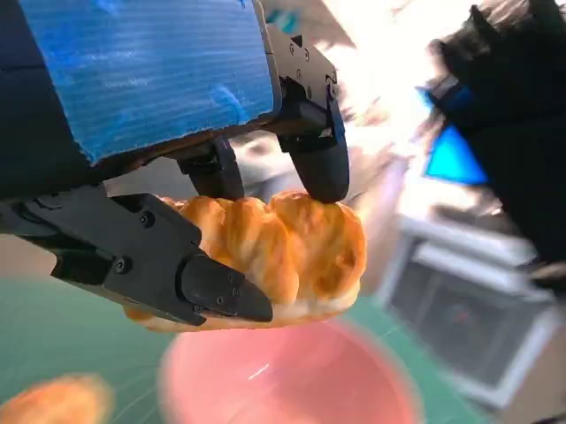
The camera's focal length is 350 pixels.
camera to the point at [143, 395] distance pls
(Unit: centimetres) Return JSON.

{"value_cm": 33.1}

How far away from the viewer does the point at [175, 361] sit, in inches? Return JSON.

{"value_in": 11.4}

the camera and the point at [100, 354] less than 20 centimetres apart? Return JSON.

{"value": false}

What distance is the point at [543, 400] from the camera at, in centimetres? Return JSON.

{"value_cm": 141.8}

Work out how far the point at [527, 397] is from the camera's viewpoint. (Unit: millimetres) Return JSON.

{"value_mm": 1425}

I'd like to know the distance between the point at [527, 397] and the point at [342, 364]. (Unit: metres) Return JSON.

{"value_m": 1.577}

